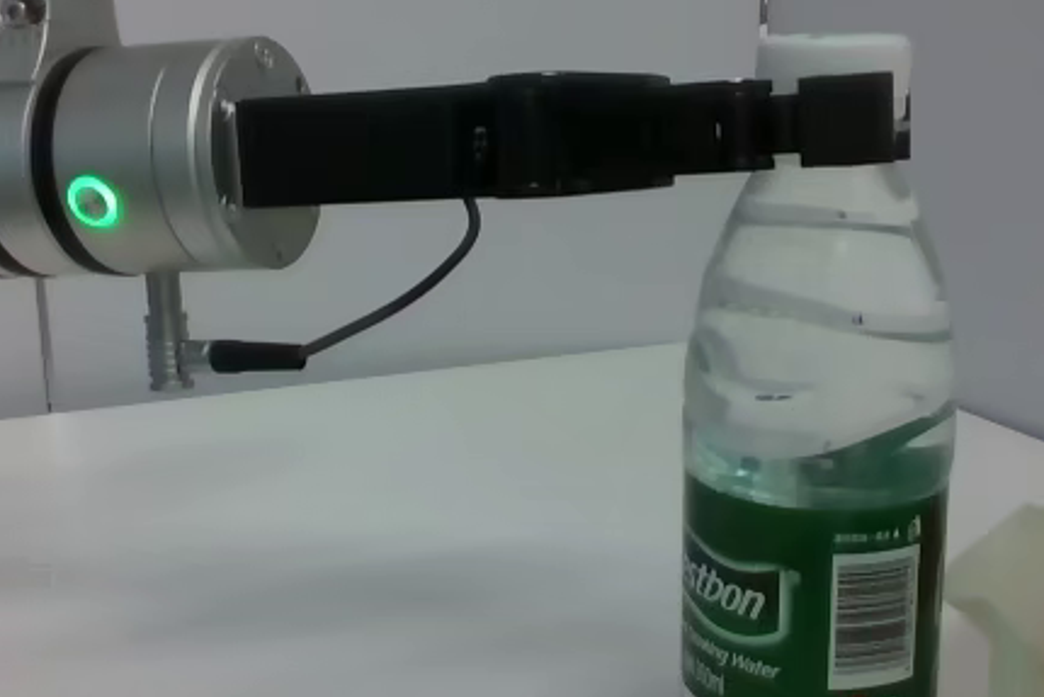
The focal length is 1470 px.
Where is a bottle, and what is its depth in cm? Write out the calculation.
Pixel: (821, 363)
Edge pixels: (685, 437), (952, 440)
Span in pixels = sqrt((952 - 685)^2 + (440 - 437)^2) = 267 px
True span: about 5.6 cm
Distance = focal length * true span / span in pixels = 1470 * 5.6 / 267 = 30.8 cm
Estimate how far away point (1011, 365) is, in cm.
68.2
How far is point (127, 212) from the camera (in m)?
0.330
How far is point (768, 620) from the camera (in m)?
0.309
